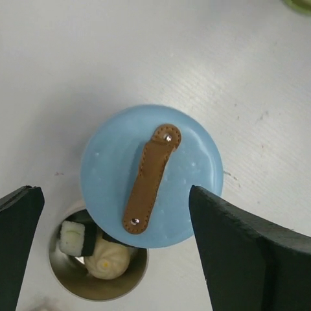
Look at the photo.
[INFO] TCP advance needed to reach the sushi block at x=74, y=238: 6.4 centimetres
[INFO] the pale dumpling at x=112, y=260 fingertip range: 22.1 centimetres
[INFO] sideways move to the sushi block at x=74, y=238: Left: 4.9 centimetres
